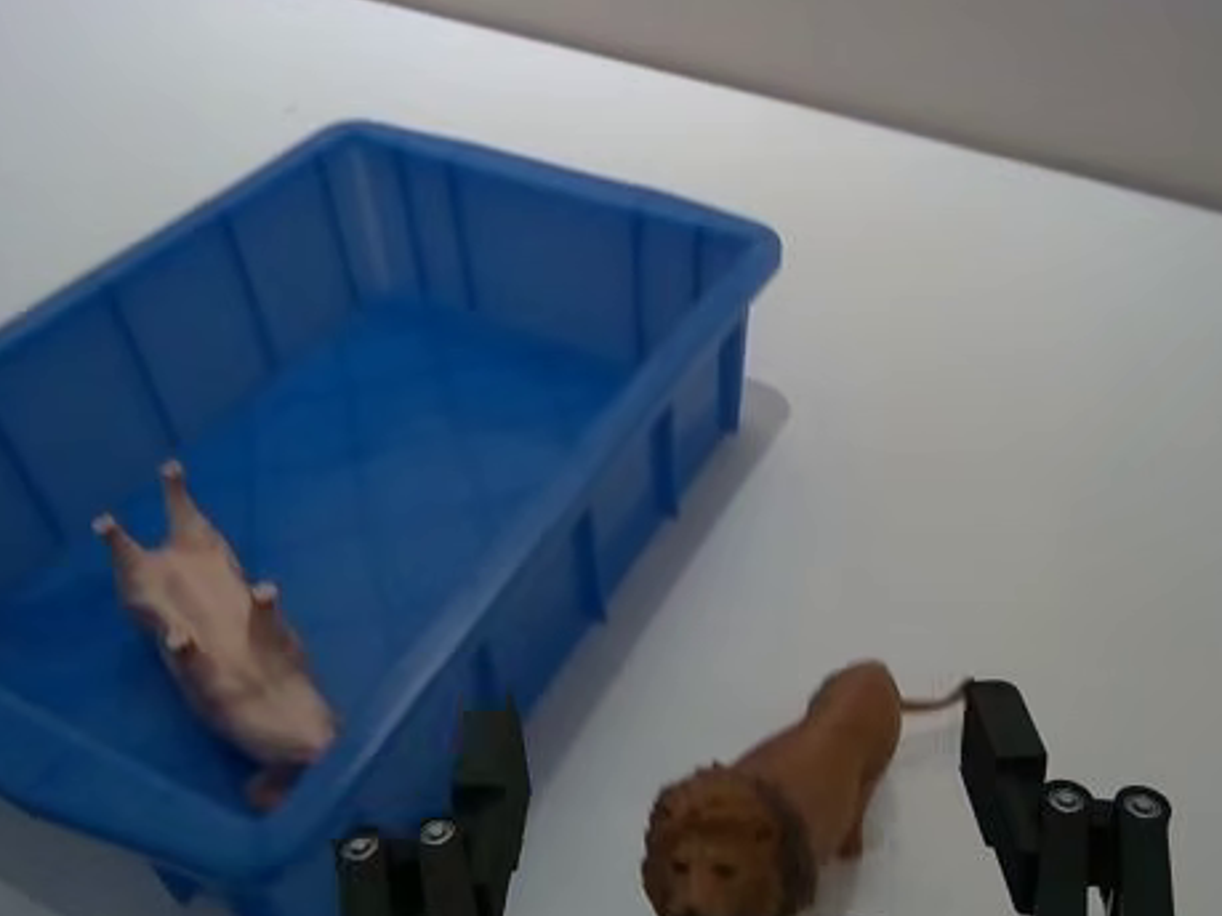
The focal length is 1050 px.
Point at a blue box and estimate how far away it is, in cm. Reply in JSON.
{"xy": [437, 368], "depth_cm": 39.1}
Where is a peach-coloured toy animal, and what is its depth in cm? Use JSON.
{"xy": [230, 648], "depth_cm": 25.7}
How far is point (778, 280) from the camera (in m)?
0.45
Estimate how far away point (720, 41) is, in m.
0.58
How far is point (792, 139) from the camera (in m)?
0.54
